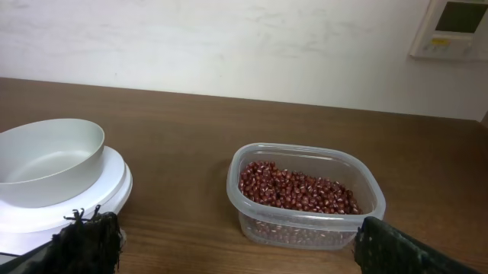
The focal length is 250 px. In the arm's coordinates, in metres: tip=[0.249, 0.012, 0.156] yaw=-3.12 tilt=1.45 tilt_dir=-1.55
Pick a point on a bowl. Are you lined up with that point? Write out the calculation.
Bowl: at (46, 159)
Spot straight below the gripper: below the picture
Error right in the picture ≈ -0.242 m
Error up in the picture ≈ 0.183 m
Picture right, in the arm's axes = (cos(yaw), sin(yaw)) = (cos(-3.12), sin(-3.12)) = (-1.000, -0.022)
Picture up, in the arm's axes = (-sin(yaw), cos(yaw)) = (0.022, -1.000)
Move = error right × picture right + error up × picture up = -0.242 × (-1.000, -0.022) + 0.183 × (0.022, -1.000) = (0.246, -0.178) m
Goal = tip + move = (0.249, 0.012) + (0.246, -0.178) = (0.495, -0.166) m
Length of the move = √(0.246² + (-0.178)²) = 0.304 m
Lined up (within 0.02 m)? 0.304 ≥ 0.02, so no
